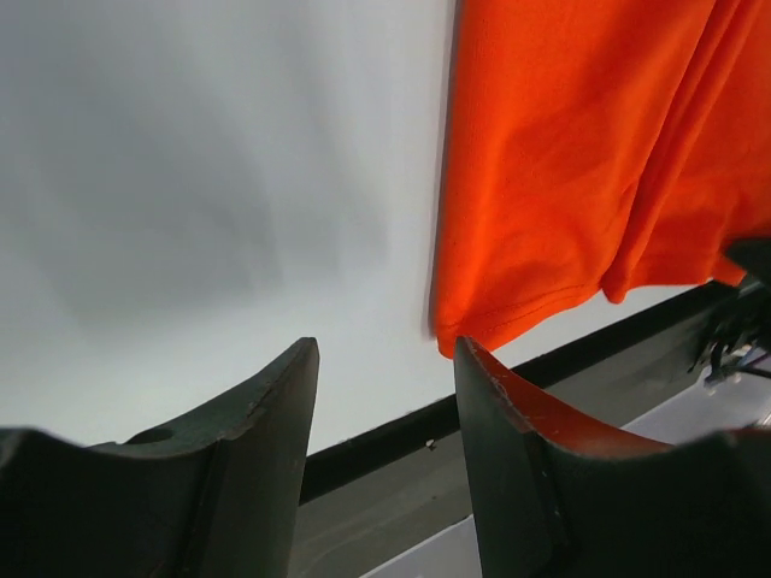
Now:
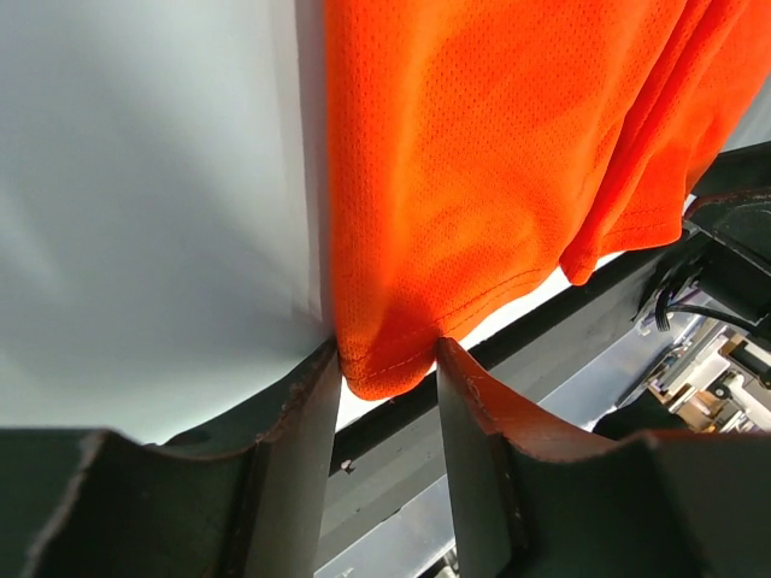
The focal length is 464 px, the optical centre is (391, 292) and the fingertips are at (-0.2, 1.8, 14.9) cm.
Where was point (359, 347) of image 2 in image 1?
[452, 316]
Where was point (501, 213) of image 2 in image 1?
[552, 239]
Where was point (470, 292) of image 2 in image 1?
[530, 293]
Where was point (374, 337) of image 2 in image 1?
[463, 311]
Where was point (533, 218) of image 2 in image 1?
[574, 245]
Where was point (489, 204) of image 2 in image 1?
[543, 231]
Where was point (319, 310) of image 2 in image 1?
[429, 290]
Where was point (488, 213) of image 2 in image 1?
[542, 238]
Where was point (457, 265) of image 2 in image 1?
[521, 272]
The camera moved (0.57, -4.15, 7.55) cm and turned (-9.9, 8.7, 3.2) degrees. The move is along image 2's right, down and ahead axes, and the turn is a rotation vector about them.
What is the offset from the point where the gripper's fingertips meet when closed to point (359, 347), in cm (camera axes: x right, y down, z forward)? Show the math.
In image 1: (452, 316)
Lens distortion: small
Without the rotation = (452, 316) rotated by (9.9, -8.7, -3.2) degrees = (380, 234)
Parallax in y = 234 - 347 = -113 px
Pixels from centre = 234 - 292 = -58 px
Depth = (focal length * move down - pixels from centre * move ahead) / parallax = (464 * (-4.15) - (-58) * 7.55) / (-113) = (-1925.6 - (-437.9)) / (-113) = -1487.7 / (-113) = 13.2 cm
Right of the camera = (x - centre x) * depth / focal length = (359 - 391) * 13.2 / 464 = -0.9 cm
Down from the camera = (y - centre y) * depth / focal length = (347 - 292) * 13.2 / 464 = 1.6 cm
From the fingertips = (right, down, depth) - fingertips = (-0.9, 1.6, 13.2) - (-0.2, 1.8, 14.9) = (-0.7, -0.2, -1.7) cm
Between the fingers? maybe
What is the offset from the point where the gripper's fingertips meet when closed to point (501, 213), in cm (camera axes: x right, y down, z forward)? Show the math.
In image 1: (552, 239)
Lens distortion: small
Without the rotation = (552, 239) rotated by (9.9, -8.7, -3.2) degrees = (475, 152)
Parallax in y = 152 - 213 = -61 px
Pixels from centre = 152 - 292 = -140 px
Depth = (focal length * move down - pixels from centre * move ahead) / parallax = (464 * (-4.15) - (-140) * 7.55) / (-61) = (-1925.6 - (-1057)) / (-61) = -868.6 / (-61) = 14.2 cm
Right of the camera = (x - centre x) * depth / focal length = (501 - 391) * 14.2 / 464 = 3.4 cm
Down from the camera = (y - centre y) * depth / focal length = (213 - 292) * 14.2 / 464 = -2.4 cm
From the fingertips = (right, down, depth) - fingertips = (3.4, -2.4, 14.2) - (-0.2, 1.8, 14.9) = (3.6, -4.2, -0.7) cm
Between the fingers? no
